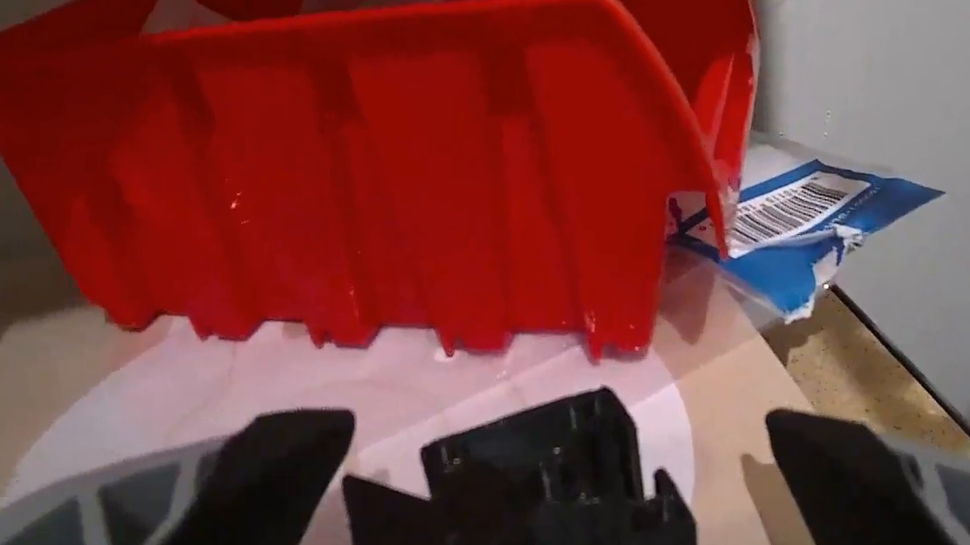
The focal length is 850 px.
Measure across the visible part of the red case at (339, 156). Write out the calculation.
Actual span ~ 16.4 cm
Edge pixels: (23, 191), (749, 111)
Span in the image = sqrt((749 - 23)**2 + (191 - 111)**2) = 730 px
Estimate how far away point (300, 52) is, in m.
0.141
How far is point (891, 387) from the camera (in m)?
0.215
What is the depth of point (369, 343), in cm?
18.4
